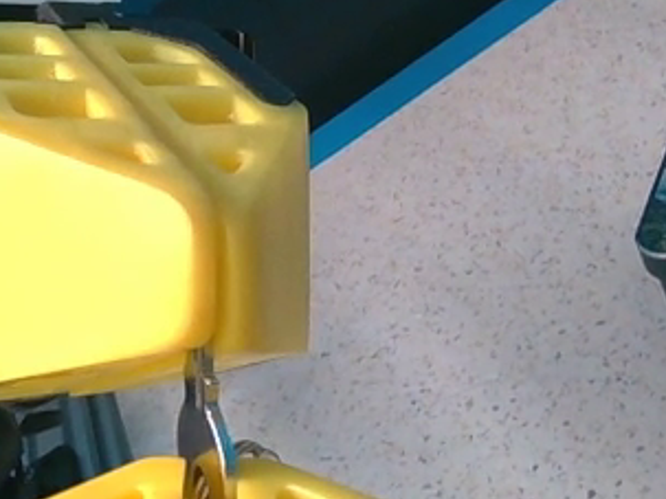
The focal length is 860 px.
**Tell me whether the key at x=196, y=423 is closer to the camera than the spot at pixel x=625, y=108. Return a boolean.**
true

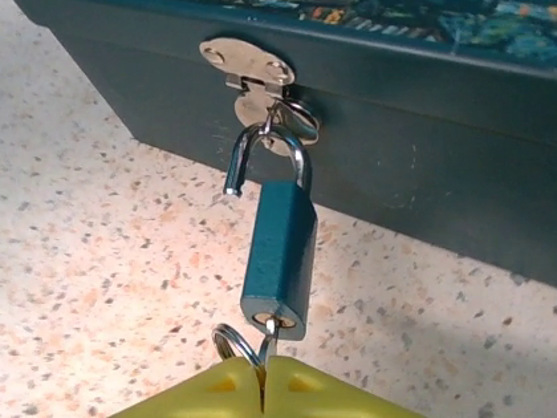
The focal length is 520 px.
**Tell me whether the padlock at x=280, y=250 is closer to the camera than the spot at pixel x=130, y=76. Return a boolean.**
true

